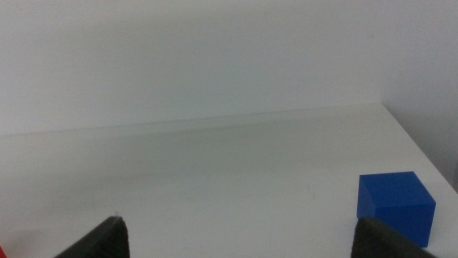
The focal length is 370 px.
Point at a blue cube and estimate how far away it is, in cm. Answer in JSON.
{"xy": [396, 207], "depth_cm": 30.6}
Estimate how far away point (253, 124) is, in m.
0.605
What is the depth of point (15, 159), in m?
0.574
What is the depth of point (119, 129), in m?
0.637
